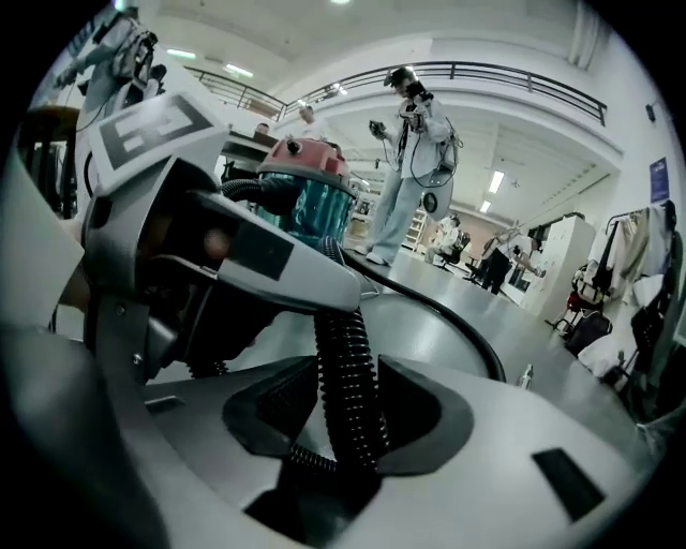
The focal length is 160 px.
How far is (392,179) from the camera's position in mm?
1038

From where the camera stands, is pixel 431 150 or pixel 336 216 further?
pixel 431 150

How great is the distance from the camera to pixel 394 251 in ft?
3.75

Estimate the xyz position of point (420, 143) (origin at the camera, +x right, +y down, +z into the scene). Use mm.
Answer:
(481, -882, 832)

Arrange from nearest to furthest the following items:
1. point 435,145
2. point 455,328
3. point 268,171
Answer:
1. point 268,171
2. point 455,328
3. point 435,145

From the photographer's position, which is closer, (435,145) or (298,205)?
(298,205)

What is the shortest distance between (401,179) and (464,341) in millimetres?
1060

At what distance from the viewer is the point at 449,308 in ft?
2.34

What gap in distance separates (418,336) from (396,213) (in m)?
0.88

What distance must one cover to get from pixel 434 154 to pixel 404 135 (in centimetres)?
25.0

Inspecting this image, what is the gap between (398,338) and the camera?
411 millimetres

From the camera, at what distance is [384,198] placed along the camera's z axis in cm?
110.5

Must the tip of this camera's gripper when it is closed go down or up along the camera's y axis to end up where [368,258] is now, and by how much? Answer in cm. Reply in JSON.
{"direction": "up", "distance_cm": 18.4}

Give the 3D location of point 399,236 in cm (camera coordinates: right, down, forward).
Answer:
(36.8, -29.1, 110.4)

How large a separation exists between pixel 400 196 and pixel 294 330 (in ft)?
3.51

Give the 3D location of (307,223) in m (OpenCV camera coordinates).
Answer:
(-0.109, -0.145, 0.418)

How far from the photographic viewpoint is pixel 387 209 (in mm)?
1114

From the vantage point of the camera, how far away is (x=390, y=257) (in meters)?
1.15

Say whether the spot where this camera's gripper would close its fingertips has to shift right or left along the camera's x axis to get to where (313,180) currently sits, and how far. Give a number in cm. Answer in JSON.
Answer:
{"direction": "left", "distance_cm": 7.9}

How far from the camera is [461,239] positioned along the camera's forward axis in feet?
10.39

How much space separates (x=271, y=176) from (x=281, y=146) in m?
0.13

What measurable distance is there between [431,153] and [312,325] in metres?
1.24

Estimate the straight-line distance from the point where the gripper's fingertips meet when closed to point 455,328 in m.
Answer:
0.61

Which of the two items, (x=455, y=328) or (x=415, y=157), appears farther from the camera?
(x=415, y=157)

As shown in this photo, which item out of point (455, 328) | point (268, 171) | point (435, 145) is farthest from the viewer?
point (435, 145)

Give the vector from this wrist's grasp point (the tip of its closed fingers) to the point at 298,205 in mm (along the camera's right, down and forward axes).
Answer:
(-120, -241, 286)

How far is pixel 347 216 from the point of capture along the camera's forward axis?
1.646 feet
